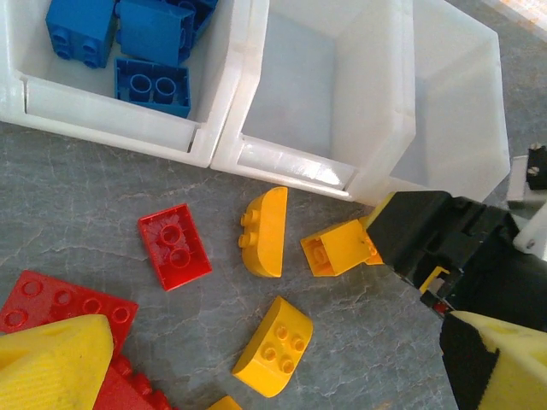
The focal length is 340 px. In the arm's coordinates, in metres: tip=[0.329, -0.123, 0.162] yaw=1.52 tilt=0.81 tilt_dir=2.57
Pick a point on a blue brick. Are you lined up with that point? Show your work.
Blue brick: pixel (80, 25)
Going straight down, the gripper lands at: (173, 304)
Gap right in the picture ≈ -0.071 m
Gap up in the picture ≈ 0.167 m
Picture right, in the arm's axes = (cos(yaw), sin(yaw)) = (cos(1.52), sin(1.52)) = (0.051, 0.999)
Picture up, in the arm's axes = (-sin(yaw), cos(yaw)) = (-0.999, 0.051)
Move = gap right × picture right + gap up × picture up = -0.071 × (0.051, 0.999) + 0.167 × (-0.999, 0.051) = (-0.170, -0.062) m
Goal = tip + move = (0.329, -0.123) + (-0.170, -0.062) = (0.159, -0.185) m
Length of the move = √((-0.170)² + (-0.062)²) = 0.181 m
Lined up (within 0.02 m)? 0.181 ≥ 0.02, so no
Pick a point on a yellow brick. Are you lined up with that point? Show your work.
Yellow brick: pixel (270, 358)
Going straight down, the gripper lands at: (173, 304)
Gap right in the picture ≈ 0.061 m
Gap up in the picture ≈ -0.036 m
Picture right, in the arm's axes = (cos(yaw), sin(yaw)) = (cos(1.52), sin(1.52)) = (0.051, 0.999)
Picture up, in the arm's axes = (-sin(yaw), cos(yaw)) = (-0.999, 0.051)
Move = gap right × picture right + gap up × picture up = 0.061 × (0.051, 0.999) + (-0.036) × (-0.999, 0.051) = (0.039, 0.059) m
Goal = tip + move = (0.329, -0.123) + (0.039, 0.059) = (0.368, -0.064) m
Length of the move = √(0.039² + 0.059²) = 0.071 m
Lined up (within 0.02 m)? 0.071 ≥ 0.02, so no
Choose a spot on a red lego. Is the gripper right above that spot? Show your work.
Red lego: pixel (173, 243)
Going straight down, the gripper lands at: (173, 304)
Gap right in the picture ≈ -0.005 m
Gap up in the picture ≈ 0.038 m
Picture right, in the arm's axes = (cos(yaw), sin(yaw)) = (cos(1.52), sin(1.52)) = (0.051, 0.999)
Picture up, in the arm's axes = (-sin(yaw), cos(yaw)) = (-0.999, 0.051)
Move = gap right × picture right + gap up × picture up = -0.005 × (0.051, 0.999) + 0.038 × (-0.999, 0.051) = (-0.038, -0.003) m
Goal = tip + move = (0.329, -0.123) + (-0.038, -0.003) = (0.291, -0.126) m
Length of the move = √((-0.038)² + (-0.003)²) = 0.038 m
Lined up (within 0.02 m)? 0.038 ≥ 0.02, so no
